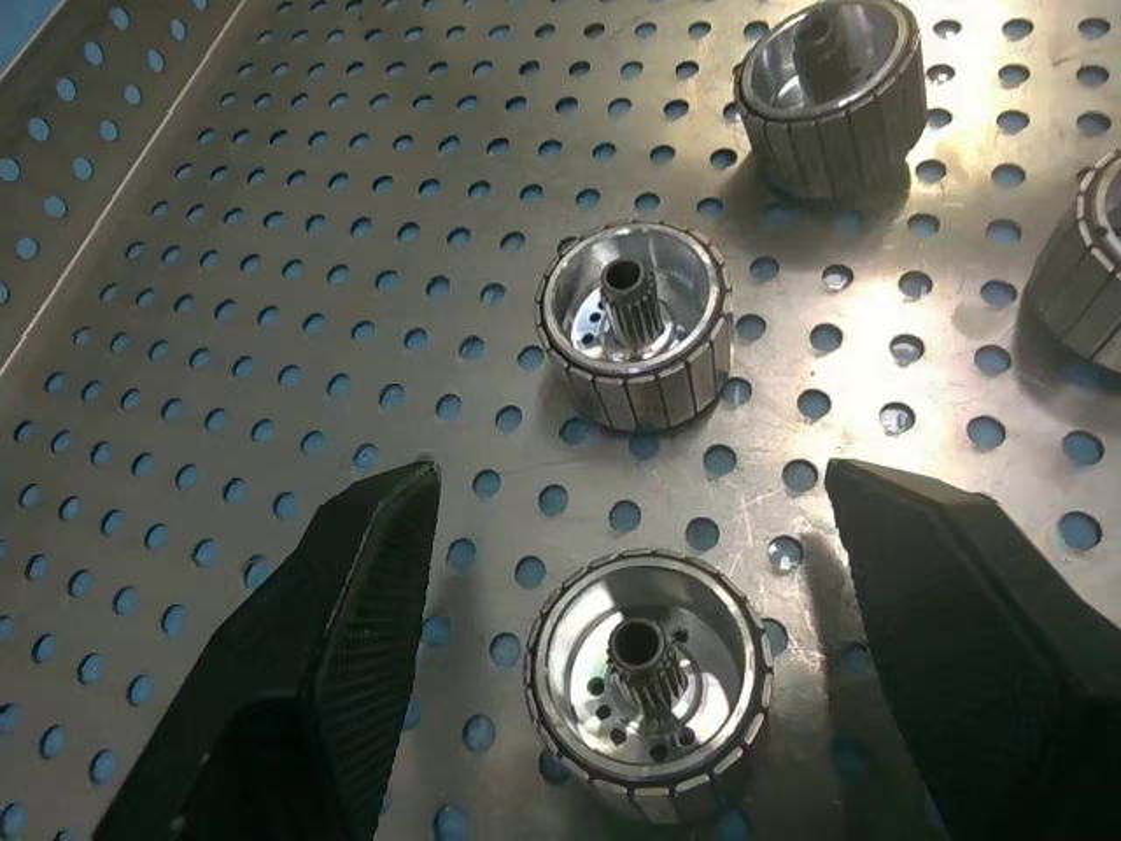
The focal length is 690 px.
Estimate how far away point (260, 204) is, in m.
0.198
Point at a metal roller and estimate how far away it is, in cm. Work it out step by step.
Pixel: (831, 88)
Edges: (741, 108), (924, 91)
Span in the image = √((924 − 741)² + (108 − 91)²) = 184 px
True span ≈ 3.5 cm
Distance = focal length × true span / span in the image = 690 × 3.5 / 184 = 13.1 cm
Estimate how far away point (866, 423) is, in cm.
12.8
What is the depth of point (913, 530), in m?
0.081
